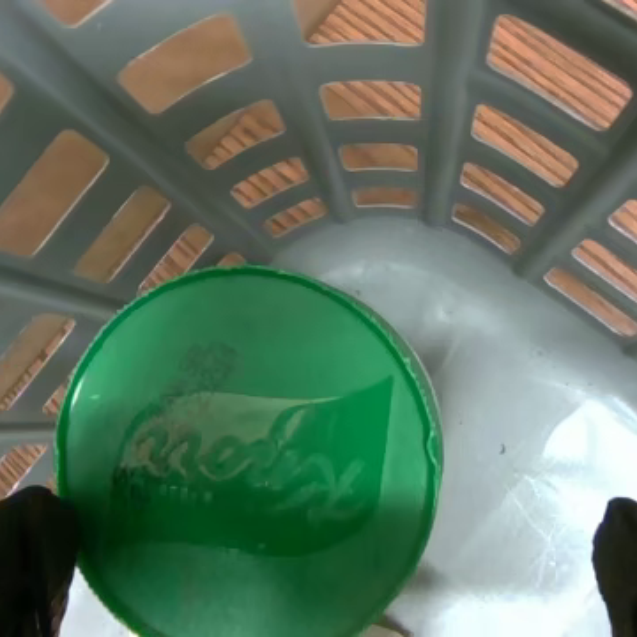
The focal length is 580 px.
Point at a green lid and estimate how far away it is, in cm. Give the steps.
Location: (252, 462)
Endpoints: (57, 452), (439, 452)
Span in the image = 439 - 57 = 382 px
Actual span ≈ 6.1 cm
Distance from the camera = focal length · actual span / span in the image = 580 · 6.1 / 382 = 9.3 cm
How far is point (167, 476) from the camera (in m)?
0.090
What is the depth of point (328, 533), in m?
0.086
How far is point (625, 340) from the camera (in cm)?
14.7
